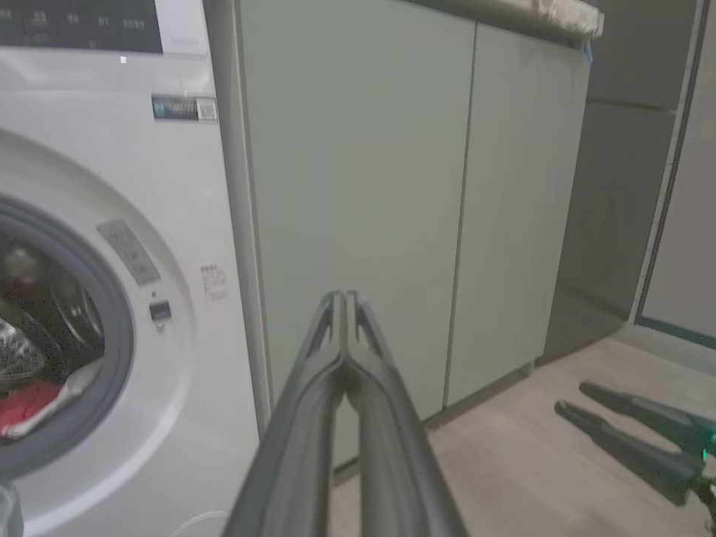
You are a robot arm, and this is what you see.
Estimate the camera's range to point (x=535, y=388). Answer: 1.187 m
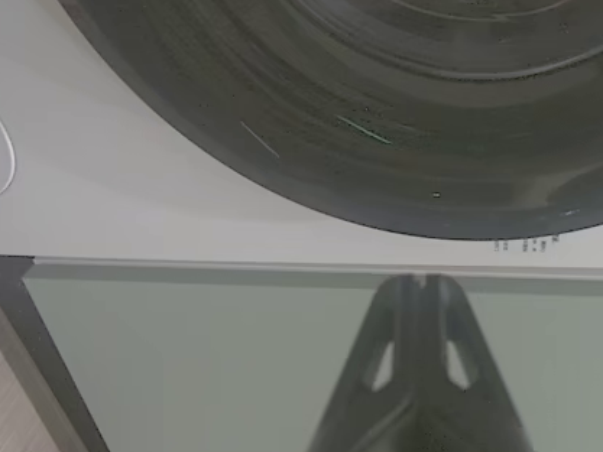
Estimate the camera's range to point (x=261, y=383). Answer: 0.689 m
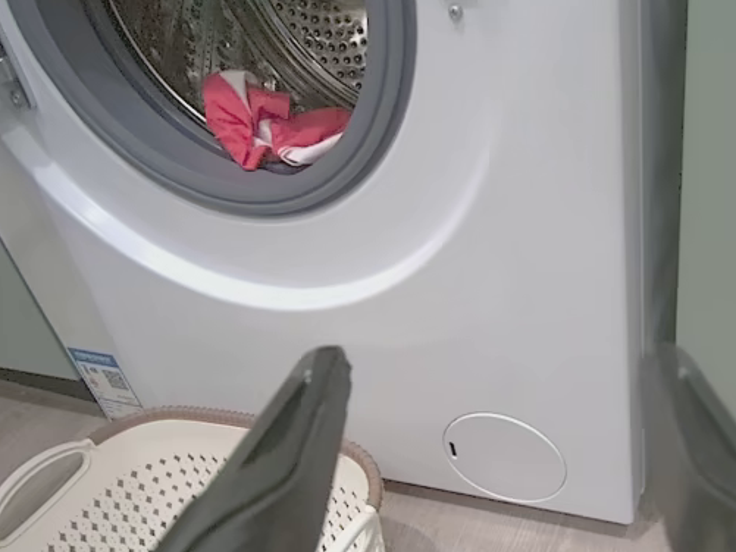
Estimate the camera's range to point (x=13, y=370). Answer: 1.011 m
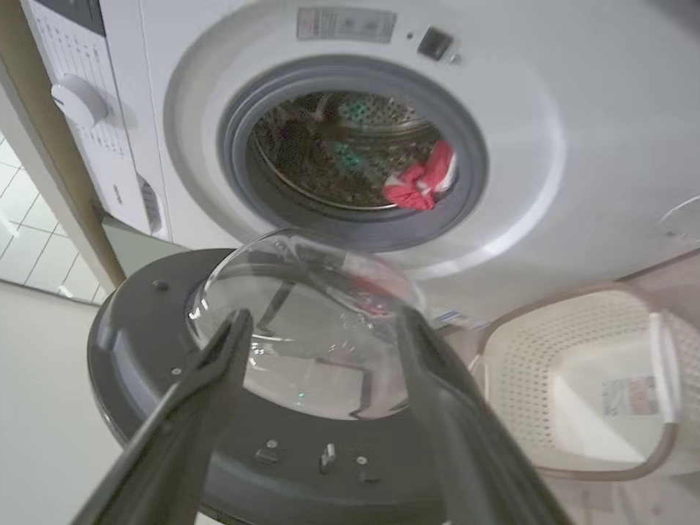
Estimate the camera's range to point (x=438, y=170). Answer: 0.573 m
